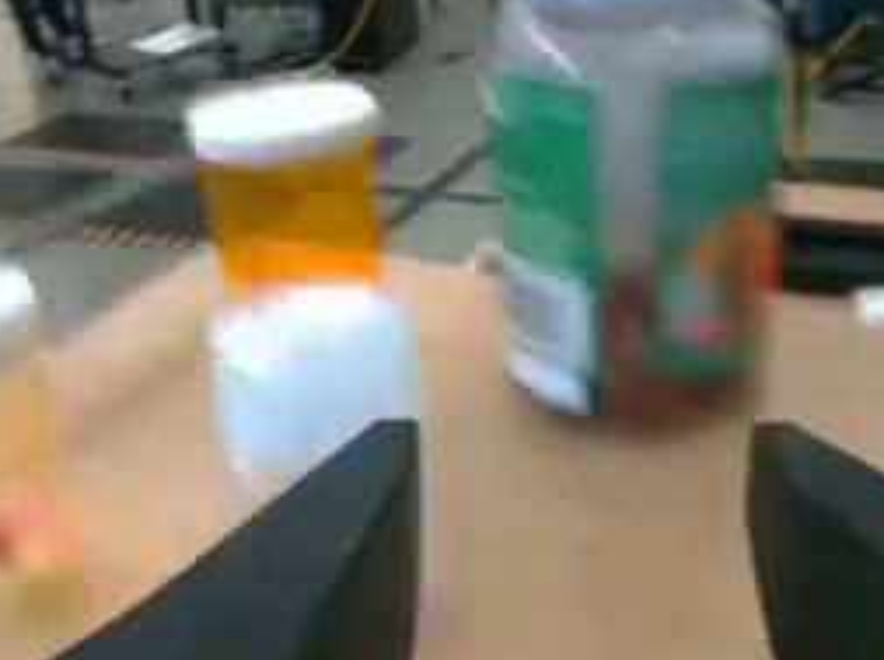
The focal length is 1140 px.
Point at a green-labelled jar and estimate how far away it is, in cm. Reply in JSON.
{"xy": [641, 141], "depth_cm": 22.3}
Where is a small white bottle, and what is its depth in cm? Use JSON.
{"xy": [309, 375], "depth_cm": 16.8}
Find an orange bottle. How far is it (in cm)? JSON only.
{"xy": [291, 183], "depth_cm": 26.1}
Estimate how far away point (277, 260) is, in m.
0.273
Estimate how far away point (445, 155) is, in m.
3.284
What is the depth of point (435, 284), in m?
0.331
